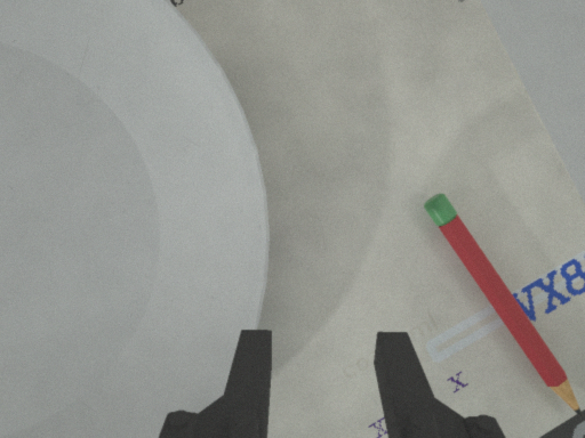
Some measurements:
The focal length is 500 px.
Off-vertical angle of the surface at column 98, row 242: 90°
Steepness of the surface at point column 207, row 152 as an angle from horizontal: 24°
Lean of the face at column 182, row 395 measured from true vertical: 64°
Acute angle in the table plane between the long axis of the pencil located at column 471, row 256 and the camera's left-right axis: 55°
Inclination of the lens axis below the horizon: 84°
